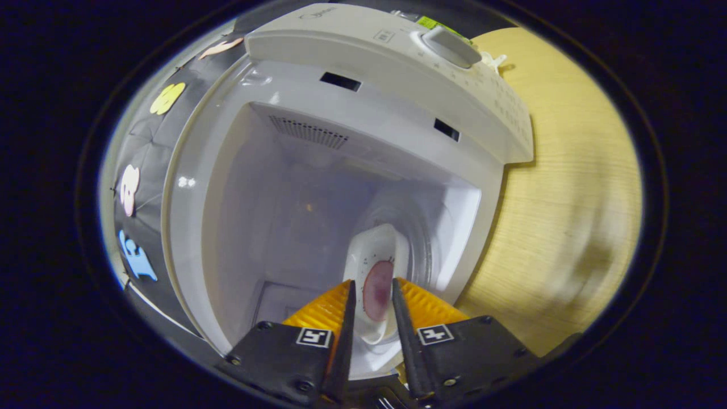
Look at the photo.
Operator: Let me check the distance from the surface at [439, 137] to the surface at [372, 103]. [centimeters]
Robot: 5.2
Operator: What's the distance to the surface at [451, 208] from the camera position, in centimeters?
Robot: 16.2
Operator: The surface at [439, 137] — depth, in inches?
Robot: 4.2
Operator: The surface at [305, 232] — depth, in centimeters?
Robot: 39.5
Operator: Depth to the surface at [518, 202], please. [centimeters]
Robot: 13.1
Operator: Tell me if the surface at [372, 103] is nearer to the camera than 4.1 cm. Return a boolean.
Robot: false
